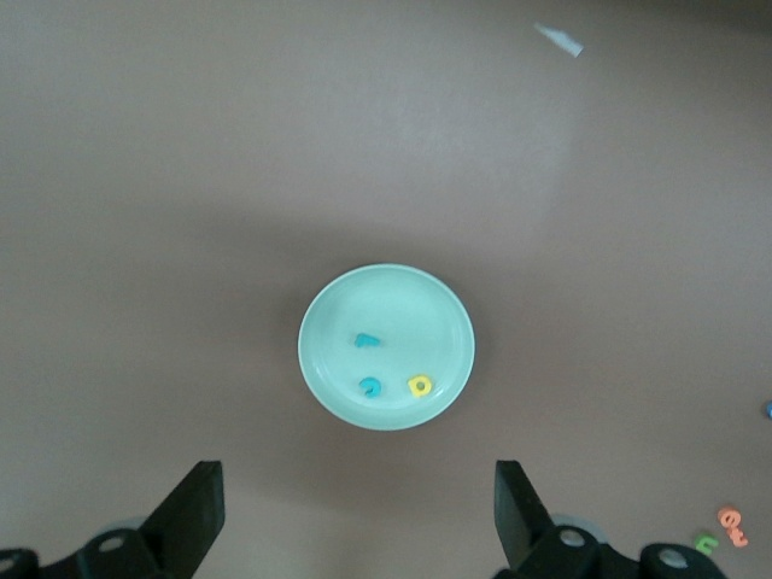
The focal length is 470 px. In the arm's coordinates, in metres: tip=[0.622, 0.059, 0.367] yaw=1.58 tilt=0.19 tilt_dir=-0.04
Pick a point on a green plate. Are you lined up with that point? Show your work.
Green plate: at (337, 323)
Going straight down, the gripper lands at: (382, 263)
Error right in the image ≈ -0.055 m
Error up in the image ≈ -0.074 m
Image right, in the arm's axes = (cos(yaw), sin(yaw)) = (cos(1.58), sin(1.58)) = (-0.009, 1.000)
Image up, in the arm's axes = (-sin(yaw), cos(yaw)) = (-1.000, -0.009)
Move = error right × image right + error up × image up = -0.055 × (-0.009, 1.000) + (-0.074) × (-1.000, -0.009) = (0.074, -0.054) m
New position = tip + move = (0.622, 0.059) + (0.074, -0.054) = (0.696, 0.005) m
Length of the move = √(0.074² + (-0.054)²) = 0.092 m
Lined up (within 0.02 m)? 0.092 ≥ 0.02, so no
